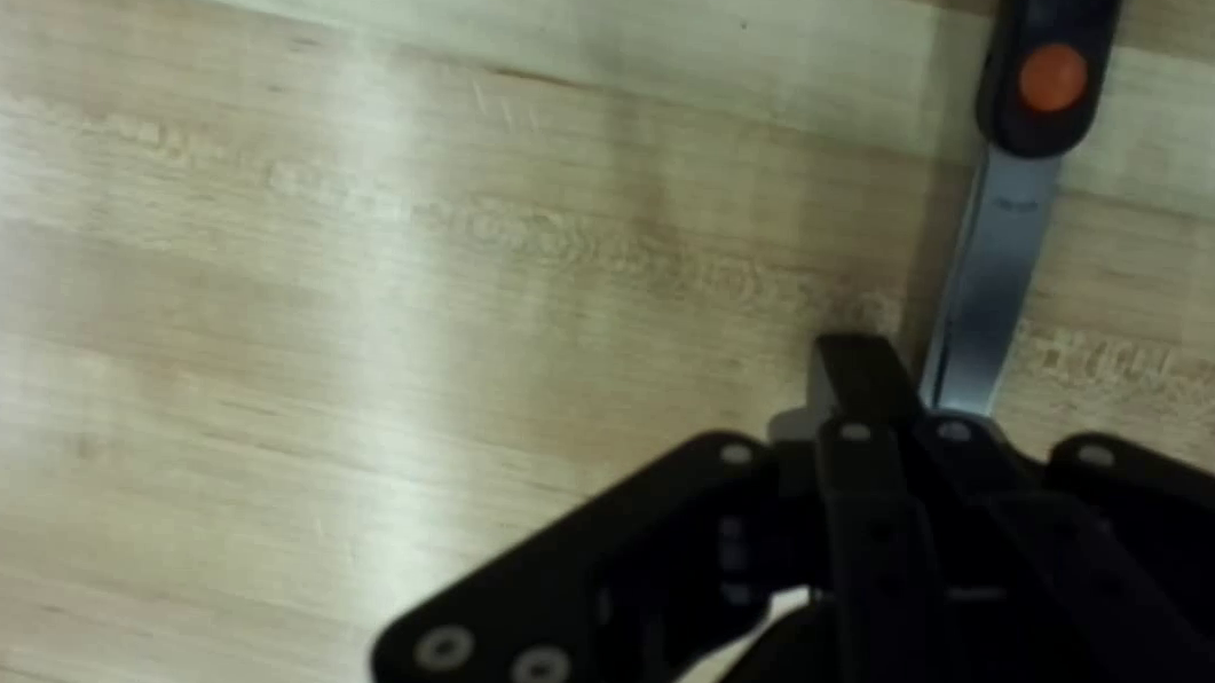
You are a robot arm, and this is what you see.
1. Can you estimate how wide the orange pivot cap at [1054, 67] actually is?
11 millimeters
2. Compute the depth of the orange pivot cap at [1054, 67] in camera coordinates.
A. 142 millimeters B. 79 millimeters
A
